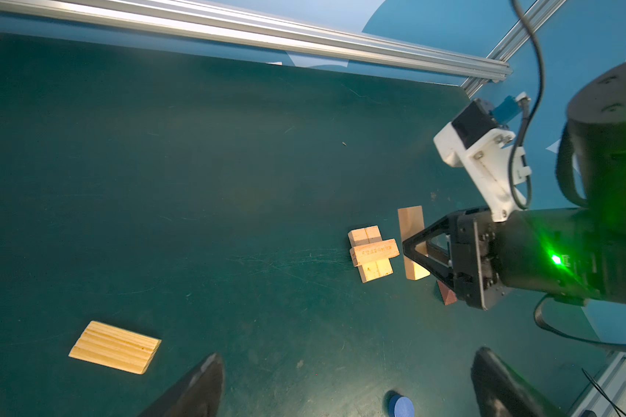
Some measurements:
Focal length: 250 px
### Approach-axis distance from fingertips to the grooved tan block near (114, 347), please. (in m)
0.098

### The grooved tan block near (114, 347) sideways from the fingers: how far in m? Use signs: + is left.
0.216

